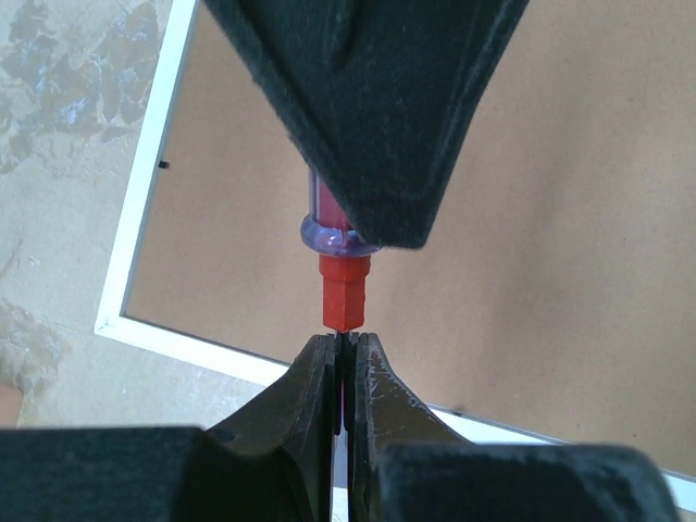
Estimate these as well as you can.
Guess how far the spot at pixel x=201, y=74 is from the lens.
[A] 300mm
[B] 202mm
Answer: A
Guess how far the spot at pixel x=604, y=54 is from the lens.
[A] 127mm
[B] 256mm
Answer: B
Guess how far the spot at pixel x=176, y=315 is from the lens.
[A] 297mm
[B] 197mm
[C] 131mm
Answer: A
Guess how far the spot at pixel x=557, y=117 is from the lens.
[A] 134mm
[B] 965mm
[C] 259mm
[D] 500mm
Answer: C
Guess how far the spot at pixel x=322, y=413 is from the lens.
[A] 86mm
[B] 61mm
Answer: A
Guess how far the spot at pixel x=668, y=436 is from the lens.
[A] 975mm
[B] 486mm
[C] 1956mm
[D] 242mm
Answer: D
